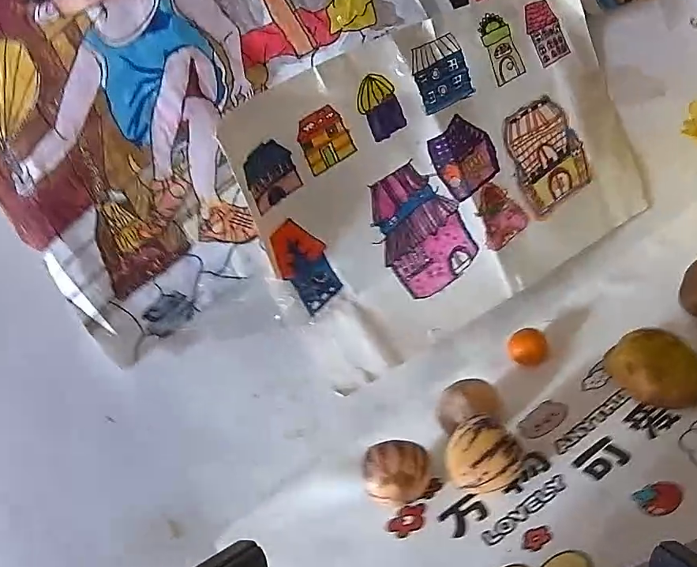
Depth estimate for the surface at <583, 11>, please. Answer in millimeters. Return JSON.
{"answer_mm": 502}
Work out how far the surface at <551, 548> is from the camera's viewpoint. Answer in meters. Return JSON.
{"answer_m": 0.306}
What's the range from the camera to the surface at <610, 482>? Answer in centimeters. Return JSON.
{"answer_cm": 32.4}
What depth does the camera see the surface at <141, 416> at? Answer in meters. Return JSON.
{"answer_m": 0.479}
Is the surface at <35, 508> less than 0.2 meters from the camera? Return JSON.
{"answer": false}
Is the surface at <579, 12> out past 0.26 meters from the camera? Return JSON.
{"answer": true}
